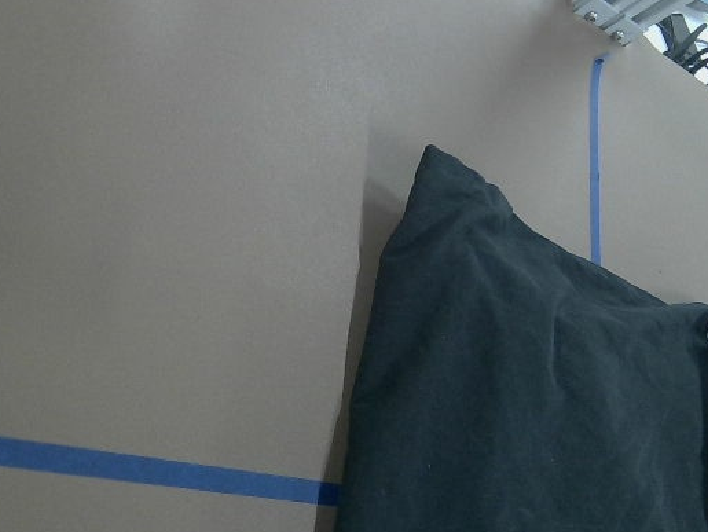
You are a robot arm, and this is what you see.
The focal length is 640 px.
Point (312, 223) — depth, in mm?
327 mm.
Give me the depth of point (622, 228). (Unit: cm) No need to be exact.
47 cm from the camera.
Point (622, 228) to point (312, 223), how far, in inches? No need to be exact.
I get 10 in.
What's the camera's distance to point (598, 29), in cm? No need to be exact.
I'd say 51 cm.
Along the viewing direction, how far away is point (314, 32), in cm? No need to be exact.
Approximately 36 cm.
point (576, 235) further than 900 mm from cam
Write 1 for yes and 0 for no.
0
